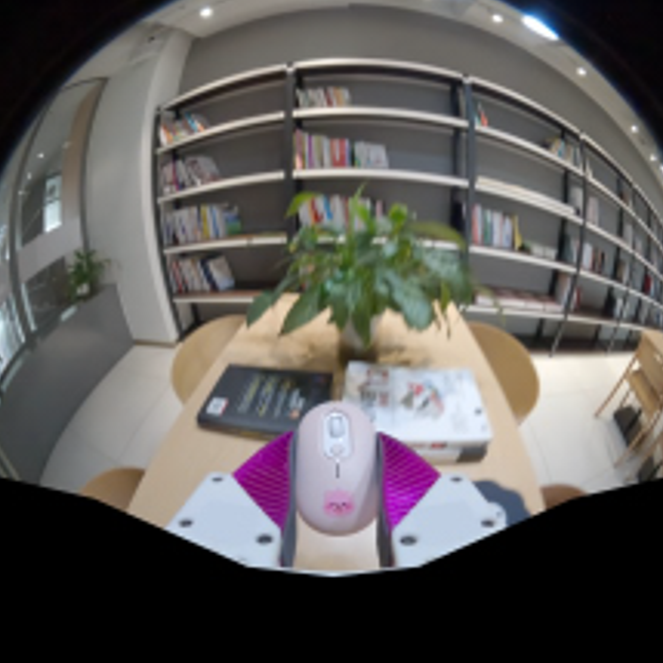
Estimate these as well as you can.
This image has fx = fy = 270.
How far would I have to move to get from the surface at (x=535, y=356) to the surface at (x=152, y=436) in a straight line? A rough figure will do.
3.0 m
Which lies at the greater depth: the surface at (x=535, y=356) or the surface at (x=510, y=399)?
the surface at (x=535, y=356)
Depth reading at the surface at (x=152, y=436)? A rough figure will do.
1.3 m
Where along the depth axis is the surface at (x=245, y=303), counting from the camera? A rough figure will do.
2.3 m
Compute the depth of the surface at (x=346, y=269) in camera coordinates. A rough figure will do.
0.5 m
If I'm looking through this camera, how far away is the surface at (x=118, y=414)? A rough figure will do.
1.4 m
what depth is the surface at (x=371, y=550) at
A rough figure will do.
0.3 m
